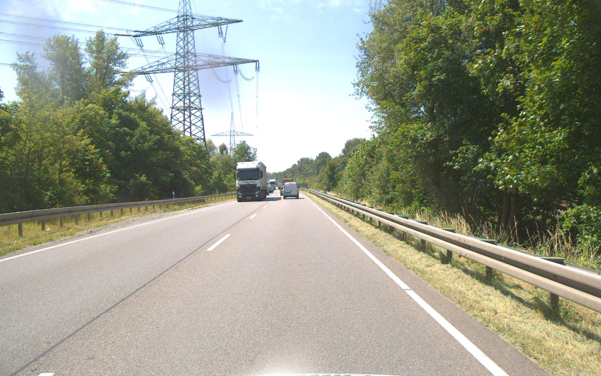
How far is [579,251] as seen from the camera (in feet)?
31.2

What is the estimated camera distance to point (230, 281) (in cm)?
824

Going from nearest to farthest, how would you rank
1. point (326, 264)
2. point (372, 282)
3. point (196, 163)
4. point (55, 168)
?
point (372, 282) < point (326, 264) < point (55, 168) < point (196, 163)

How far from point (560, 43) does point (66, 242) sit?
499 inches

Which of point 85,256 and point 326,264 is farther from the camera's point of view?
point 85,256

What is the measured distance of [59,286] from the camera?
7.80 meters

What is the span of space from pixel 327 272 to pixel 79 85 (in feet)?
163

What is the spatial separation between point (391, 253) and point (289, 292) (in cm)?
460

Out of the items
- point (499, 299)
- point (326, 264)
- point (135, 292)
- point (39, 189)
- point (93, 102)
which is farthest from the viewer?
point (93, 102)

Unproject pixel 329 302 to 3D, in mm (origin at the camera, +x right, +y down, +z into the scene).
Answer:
(390, 1447, 6791)

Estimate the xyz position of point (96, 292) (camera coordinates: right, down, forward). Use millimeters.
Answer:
(-2890, 1412, 7309)

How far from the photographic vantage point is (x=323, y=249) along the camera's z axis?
12439mm

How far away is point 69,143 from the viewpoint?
98.2 ft

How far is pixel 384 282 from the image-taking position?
816 cm

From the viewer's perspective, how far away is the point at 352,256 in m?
11.1

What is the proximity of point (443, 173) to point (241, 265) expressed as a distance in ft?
40.3

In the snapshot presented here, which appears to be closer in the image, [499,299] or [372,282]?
[499,299]

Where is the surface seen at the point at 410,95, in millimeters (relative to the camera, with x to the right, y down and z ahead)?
(4285, -3414, 19888)

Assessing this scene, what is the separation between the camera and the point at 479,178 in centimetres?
1647

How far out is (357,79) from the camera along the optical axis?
77.3 ft

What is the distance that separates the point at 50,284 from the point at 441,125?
1302cm

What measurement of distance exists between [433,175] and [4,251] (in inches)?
584

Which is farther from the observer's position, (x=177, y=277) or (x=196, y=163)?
(x=196, y=163)
